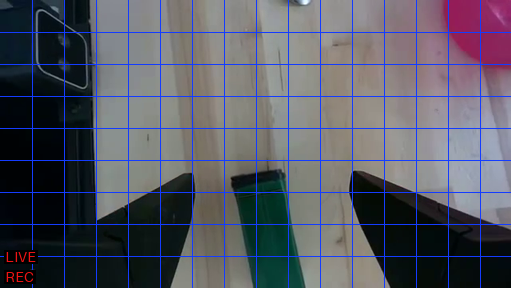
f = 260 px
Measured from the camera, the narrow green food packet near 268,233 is 6 in away.
